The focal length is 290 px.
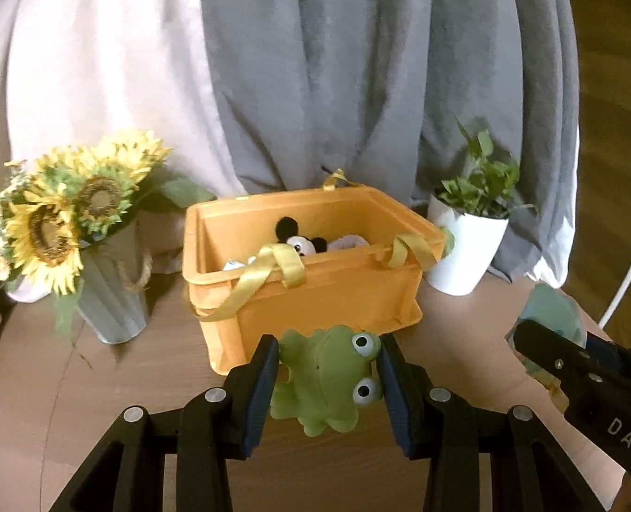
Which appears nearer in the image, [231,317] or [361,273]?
[231,317]

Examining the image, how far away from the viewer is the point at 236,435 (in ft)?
0.210

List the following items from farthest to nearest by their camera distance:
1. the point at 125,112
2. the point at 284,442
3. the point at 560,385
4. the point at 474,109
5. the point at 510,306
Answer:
1. the point at 510,306
2. the point at 474,109
3. the point at 125,112
4. the point at 284,442
5. the point at 560,385

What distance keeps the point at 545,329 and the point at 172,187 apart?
0.419 metres

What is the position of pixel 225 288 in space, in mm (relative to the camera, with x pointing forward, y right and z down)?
(235, -77, 27)

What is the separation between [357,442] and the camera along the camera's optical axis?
23.8 cm

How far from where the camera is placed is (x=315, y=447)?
235mm

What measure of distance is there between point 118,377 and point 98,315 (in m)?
0.082

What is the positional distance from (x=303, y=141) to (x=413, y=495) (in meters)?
0.466

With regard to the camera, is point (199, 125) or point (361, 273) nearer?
point (361, 273)

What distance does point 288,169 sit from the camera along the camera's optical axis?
43.5cm

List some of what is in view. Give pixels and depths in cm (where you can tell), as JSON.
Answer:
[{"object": "green plant", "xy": [479, 188], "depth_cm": 33.9}, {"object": "green frog plush", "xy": [326, 381], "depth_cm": 9.9}, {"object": "black-and-white mouse plush", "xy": [300, 241]}, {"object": "orange bin", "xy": [330, 288], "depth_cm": 29.1}]

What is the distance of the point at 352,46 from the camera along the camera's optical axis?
35.0 centimetres

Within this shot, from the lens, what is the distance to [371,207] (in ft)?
1.448

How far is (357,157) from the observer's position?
17.77 inches

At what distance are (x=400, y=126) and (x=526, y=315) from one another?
0.352 m

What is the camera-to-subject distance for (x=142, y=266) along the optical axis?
322 mm

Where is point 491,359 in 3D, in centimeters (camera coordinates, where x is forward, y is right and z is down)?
(32.6, 24.5, 14.2)
